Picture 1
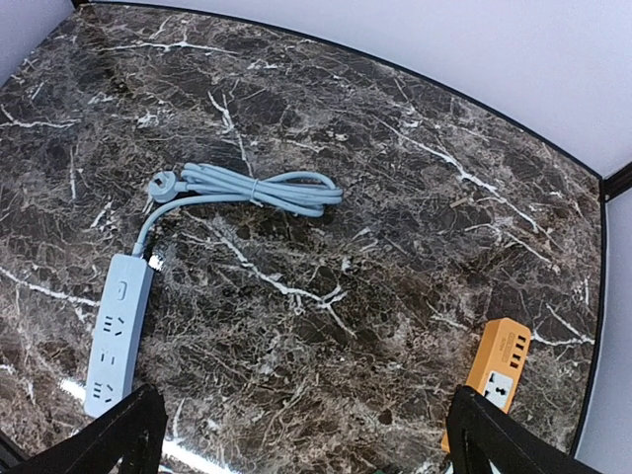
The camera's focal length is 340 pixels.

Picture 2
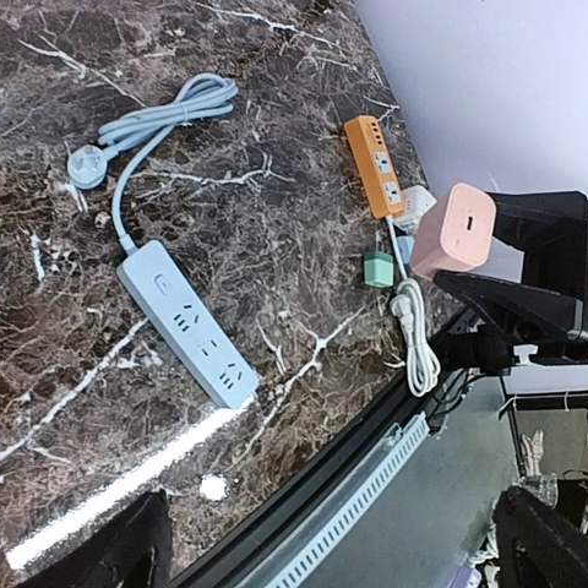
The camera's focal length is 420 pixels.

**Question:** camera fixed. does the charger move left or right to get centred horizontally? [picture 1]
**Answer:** right

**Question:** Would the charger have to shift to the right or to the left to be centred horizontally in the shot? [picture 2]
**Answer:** left

